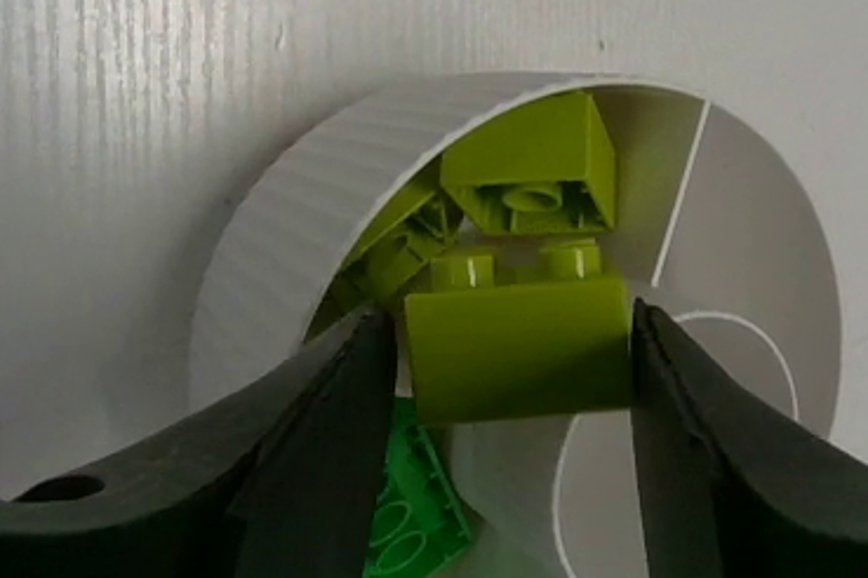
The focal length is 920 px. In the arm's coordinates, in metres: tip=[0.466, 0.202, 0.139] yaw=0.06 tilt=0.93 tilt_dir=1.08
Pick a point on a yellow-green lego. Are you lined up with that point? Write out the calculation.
Yellow-green lego: pixel (518, 346)
Where the gripper would land if lowered vertically: (509, 325)
Error right in the picture ≈ -0.009 m
Error up in the picture ≈ 0.003 m
Picture right, in the arm's axes = (cos(yaw), sin(yaw)) = (cos(0.06), sin(0.06)) = (0.998, 0.060)
Picture up, in the arm's axes = (-sin(yaw), cos(yaw)) = (-0.060, 0.998)
Move = error right × picture right + error up × picture up = -0.009 × (0.998, 0.060) + 0.003 × (-0.060, 0.998) = (-0.009, 0.002) m
Goal = tip + move = (0.466, 0.202) + (-0.009, 0.002) = (0.457, 0.204) m
Length of the move = √((-0.009)² + 0.002²) = 0.009 m
Lined up (within 0.02 m)? 0.009 < 0.02, so yes
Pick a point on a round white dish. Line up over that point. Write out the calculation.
Round white dish: pixel (266, 261)
Where the gripper would land if lowered vertically: (509, 325)
Error right in the picture ≈ -0.021 m
Error up in the picture ≈ 0.004 m
Picture right, in the arm's axes = (cos(yaw), sin(yaw)) = (cos(0.06), sin(0.06)) = (0.998, 0.060)
Picture up, in the arm's axes = (-sin(yaw), cos(yaw)) = (-0.060, 0.998)
Move = error right × picture right + error up × picture up = -0.021 × (0.998, 0.060) + 0.004 × (-0.060, 0.998) = (-0.021, 0.003) m
Goal = tip + move = (0.466, 0.202) + (-0.021, 0.003) = (0.445, 0.205) m
Length of the move = √((-0.021)² + 0.003²) = 0.021 m
Lined up before the move (within 0.02 m)? 0.021 ≥ 0.02, so no
